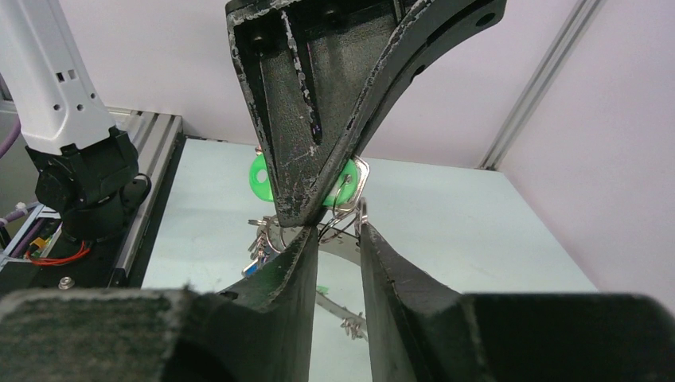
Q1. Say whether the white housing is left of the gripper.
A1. Yes.

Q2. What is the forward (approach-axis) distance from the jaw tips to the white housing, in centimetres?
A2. 16.6 cm or so.

